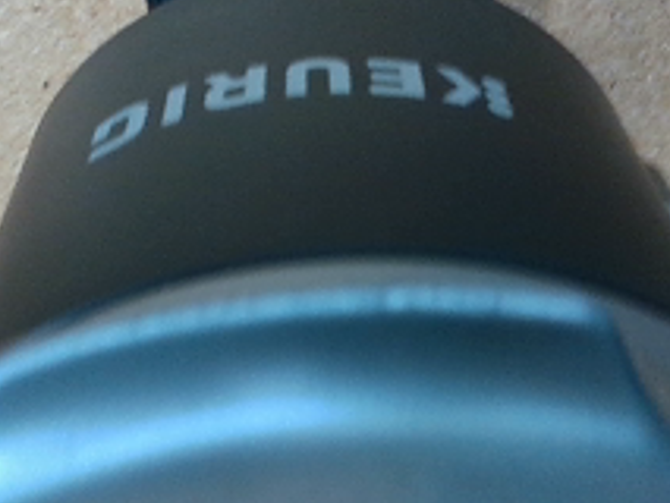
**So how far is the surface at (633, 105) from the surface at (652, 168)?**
About 1.3 in.

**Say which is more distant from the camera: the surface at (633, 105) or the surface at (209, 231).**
The surface at (633, 105), I'd say.

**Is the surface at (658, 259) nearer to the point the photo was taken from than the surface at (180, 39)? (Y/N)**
Y

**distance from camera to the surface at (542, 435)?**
It's 3.0 in away.

